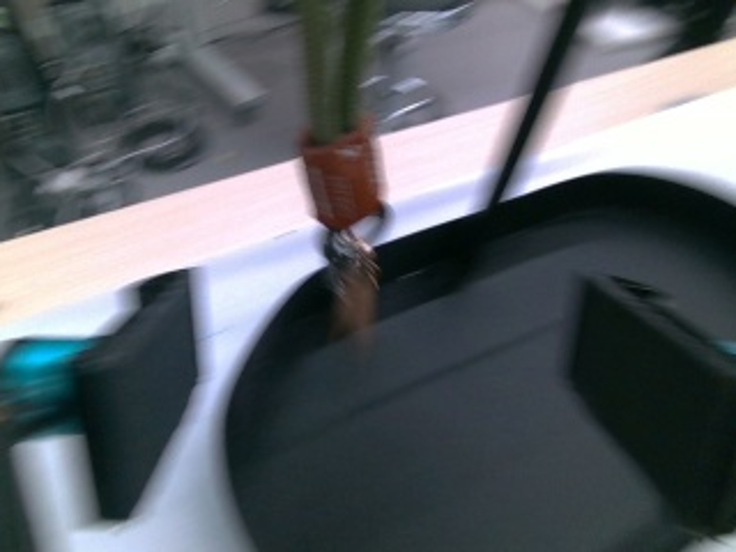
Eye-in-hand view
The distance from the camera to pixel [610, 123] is 405 millimetres.
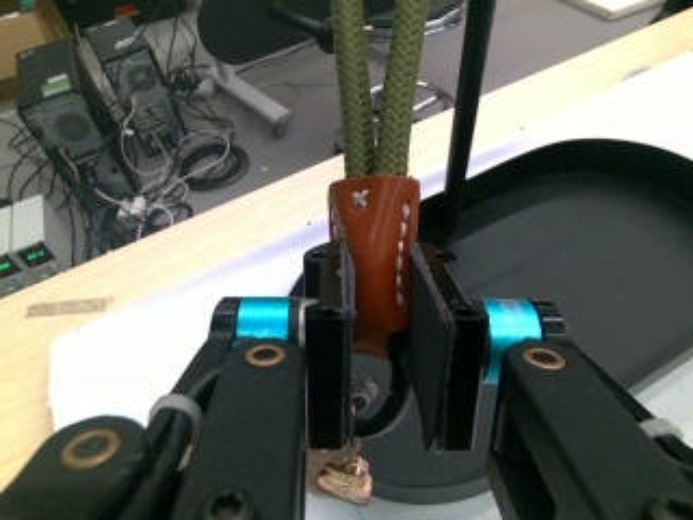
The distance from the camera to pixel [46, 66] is 1247 millimetres.
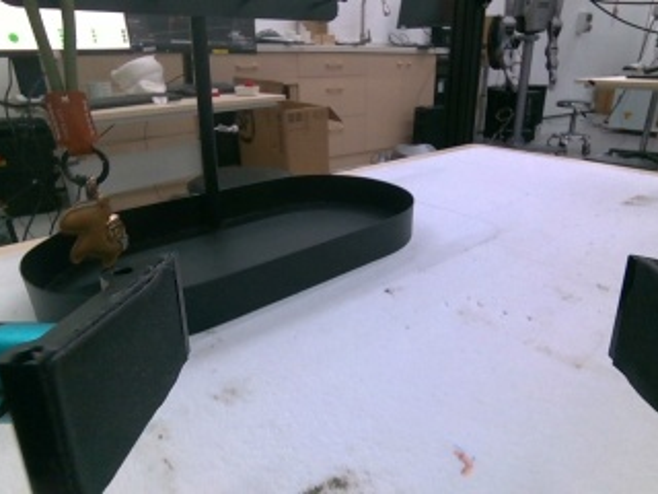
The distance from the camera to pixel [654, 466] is 163 millimetres.
